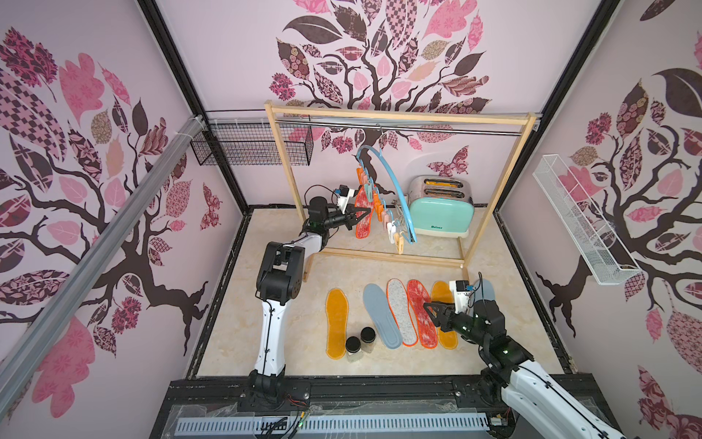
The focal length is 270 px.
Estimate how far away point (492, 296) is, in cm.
94.1
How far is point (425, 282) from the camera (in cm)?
98.6
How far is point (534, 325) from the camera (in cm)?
88.7
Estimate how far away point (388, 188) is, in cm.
121.5
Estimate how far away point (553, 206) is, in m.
0.858
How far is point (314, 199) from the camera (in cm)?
86.0
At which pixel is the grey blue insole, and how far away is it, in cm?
(374, 296), 95.4 cm
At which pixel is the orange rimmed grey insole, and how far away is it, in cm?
(396, 292), 95.6 cm
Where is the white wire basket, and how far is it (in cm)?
(565, 198), 86.9 cm
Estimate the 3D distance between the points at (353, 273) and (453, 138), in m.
0.648
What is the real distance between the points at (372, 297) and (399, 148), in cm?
59.4
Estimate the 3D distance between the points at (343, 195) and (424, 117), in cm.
37.7
